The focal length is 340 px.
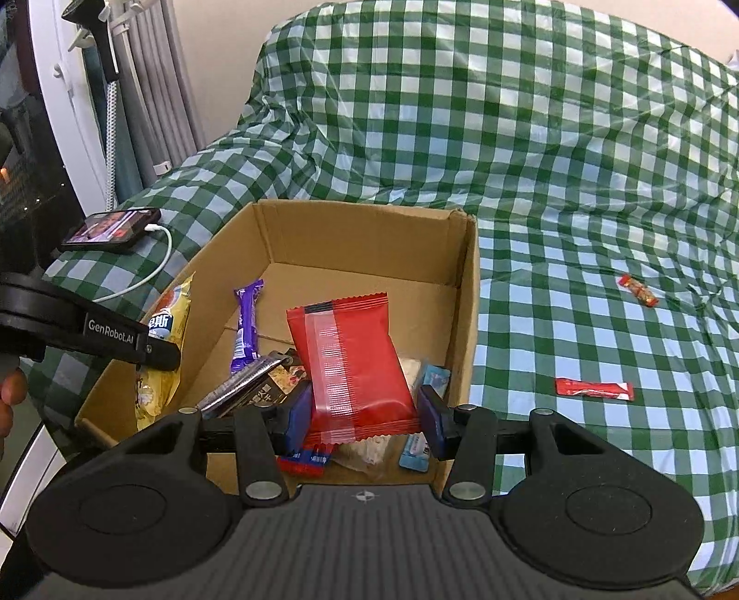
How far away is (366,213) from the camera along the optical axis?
0.378m

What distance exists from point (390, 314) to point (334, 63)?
49.5 cm

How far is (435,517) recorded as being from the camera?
0.050m

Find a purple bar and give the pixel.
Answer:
(247, 328)

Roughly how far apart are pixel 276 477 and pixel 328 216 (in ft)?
1.197

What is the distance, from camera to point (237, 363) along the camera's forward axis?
0.338 meters

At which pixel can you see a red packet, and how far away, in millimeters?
(356,360), 146 millimeters

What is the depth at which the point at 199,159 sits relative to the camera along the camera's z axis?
1.560 feet

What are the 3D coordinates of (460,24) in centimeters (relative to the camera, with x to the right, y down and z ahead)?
(16.4, -49.6, 43.3)

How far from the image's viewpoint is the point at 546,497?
5.0 cm

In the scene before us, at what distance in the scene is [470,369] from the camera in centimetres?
20.8

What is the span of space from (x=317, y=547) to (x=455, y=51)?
0.659 m

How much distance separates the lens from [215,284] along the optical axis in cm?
36.0

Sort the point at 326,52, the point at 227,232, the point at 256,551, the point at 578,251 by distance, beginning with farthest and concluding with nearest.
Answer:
the point at 326,52, the point at 578,251, the point at 227,232, the point at 256,551

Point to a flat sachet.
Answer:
(593, 389)

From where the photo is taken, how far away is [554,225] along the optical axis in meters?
0.520

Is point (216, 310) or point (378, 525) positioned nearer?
point (378, 525)

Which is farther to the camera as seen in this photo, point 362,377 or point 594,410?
point 594,410

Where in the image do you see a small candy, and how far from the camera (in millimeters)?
(639, 290), 391 millimeters

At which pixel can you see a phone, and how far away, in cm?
[111,230], 32.2 cm

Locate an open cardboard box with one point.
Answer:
(466, 296)

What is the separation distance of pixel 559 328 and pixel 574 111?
39.2 cm

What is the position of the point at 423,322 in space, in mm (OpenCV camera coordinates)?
(62, 15, 372)
